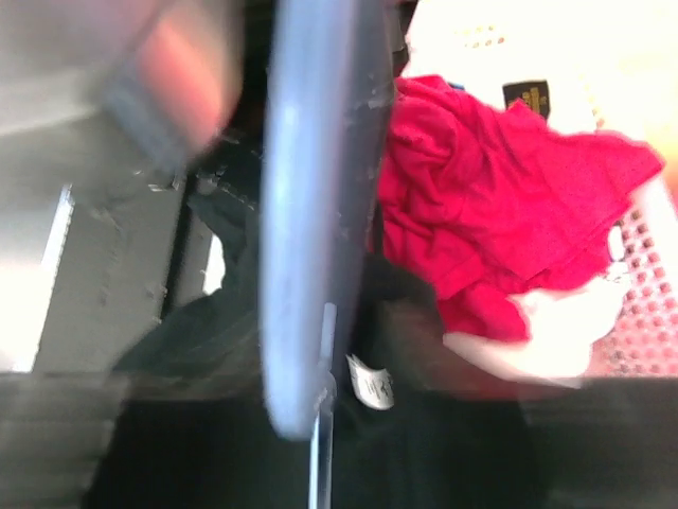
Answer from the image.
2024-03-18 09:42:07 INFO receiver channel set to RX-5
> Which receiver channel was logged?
The logged receiver channel is RX-5.
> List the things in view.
Red cloth, black cloth, white cloth, fabric labels, perforated surface, gripper part
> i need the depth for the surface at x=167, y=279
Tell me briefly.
The range from the camera to the surface at x=167, y=279 is 0.404 m.
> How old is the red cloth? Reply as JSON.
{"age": null, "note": "can't tell from the photo"}
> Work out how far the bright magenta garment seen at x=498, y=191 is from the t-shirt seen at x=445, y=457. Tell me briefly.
Straight-line distance, the bright magenta garment seen at x=498, y=191 to the t-shirt seen at x=445, y=457: 0.296 m.
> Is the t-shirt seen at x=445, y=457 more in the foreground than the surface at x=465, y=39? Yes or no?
Yes
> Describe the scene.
Several crumpled pieces of cloth, including bright red, black and white ones, lie in view, with part of a perforated pinkish surface at the right. A blurred bluish-grey gripper part crosses the middle of the view, and dark and grey surfaces fill the left side.
